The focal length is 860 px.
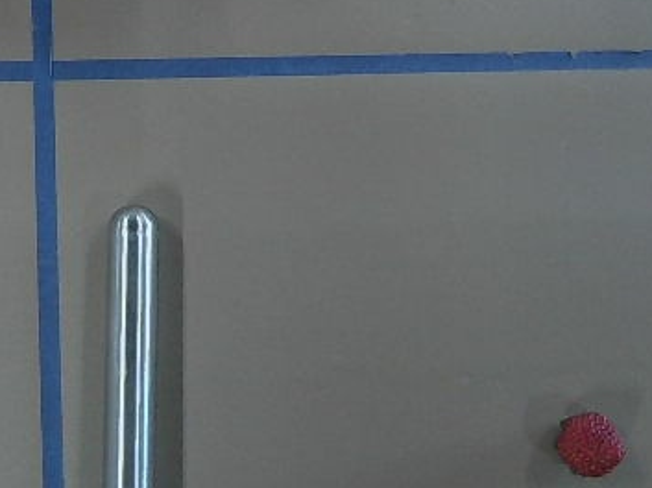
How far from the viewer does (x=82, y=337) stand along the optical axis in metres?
0.416

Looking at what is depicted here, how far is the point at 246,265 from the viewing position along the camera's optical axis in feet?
1.393

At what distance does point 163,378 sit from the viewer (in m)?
0.422

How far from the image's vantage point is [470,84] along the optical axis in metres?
0.434

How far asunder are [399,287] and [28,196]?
0.615 feet

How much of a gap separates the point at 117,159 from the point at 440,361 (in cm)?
18.9

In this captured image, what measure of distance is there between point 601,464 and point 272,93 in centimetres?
23.8

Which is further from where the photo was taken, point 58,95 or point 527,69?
point 527,69

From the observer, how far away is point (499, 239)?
1.440ft

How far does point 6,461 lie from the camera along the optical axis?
415 mm

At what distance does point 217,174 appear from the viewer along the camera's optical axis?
1.381 ft

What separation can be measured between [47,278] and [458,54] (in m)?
0.232

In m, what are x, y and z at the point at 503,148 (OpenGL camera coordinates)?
(0.090, 0.048, -0.437)

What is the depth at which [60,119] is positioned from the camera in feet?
1.347

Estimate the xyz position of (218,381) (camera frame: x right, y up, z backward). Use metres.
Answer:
(-0.053, -0.067, -0.425)

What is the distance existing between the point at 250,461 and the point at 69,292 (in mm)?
121

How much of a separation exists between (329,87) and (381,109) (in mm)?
28

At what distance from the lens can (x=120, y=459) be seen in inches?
15.88

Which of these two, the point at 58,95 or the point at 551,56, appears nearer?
the point at 58,95

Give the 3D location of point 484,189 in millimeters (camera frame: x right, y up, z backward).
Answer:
(80, 28, -437)
